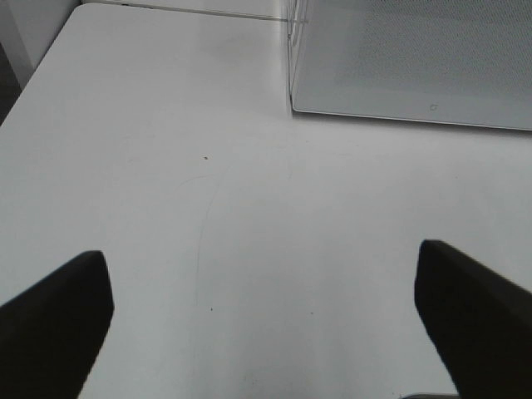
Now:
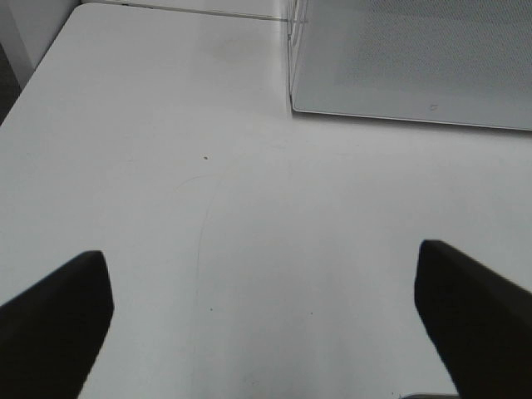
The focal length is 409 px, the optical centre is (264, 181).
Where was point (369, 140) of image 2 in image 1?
[369, 140]
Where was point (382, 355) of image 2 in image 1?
[382, 355]
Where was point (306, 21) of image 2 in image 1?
[306, 21]
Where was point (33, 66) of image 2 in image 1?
[33, 66]
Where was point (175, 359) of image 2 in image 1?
[175, 359]
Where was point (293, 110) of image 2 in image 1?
[294, 110]
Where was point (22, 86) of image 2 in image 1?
[21, 86]
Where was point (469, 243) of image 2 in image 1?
[469, 244]
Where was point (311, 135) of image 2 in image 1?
[311, 135]
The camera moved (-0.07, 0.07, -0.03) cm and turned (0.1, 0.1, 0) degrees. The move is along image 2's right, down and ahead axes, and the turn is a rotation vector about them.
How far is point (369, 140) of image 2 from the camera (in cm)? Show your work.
Same point in image 1: (369, 140)
Lens distortion: small
Corrected for the turn = (369, 140) rotated by (-0.1, -0.1, 0) degrees = (368, 141)
Disparity in x = 368 - 369 = -1 px, too small to triangulate
Depth by eye: about 53.3 cm
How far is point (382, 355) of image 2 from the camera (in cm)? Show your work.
Same point in image 1: (382, 355)
Lens distortion: small
Corrected for the turn = (382, 355) rotated by (-0.1, -0.1, 0) degrees = (381, 356)
Disparity in x = 381 - 382 = -1 px, too small to triangulate
Depth by eye: about 35.1 cm
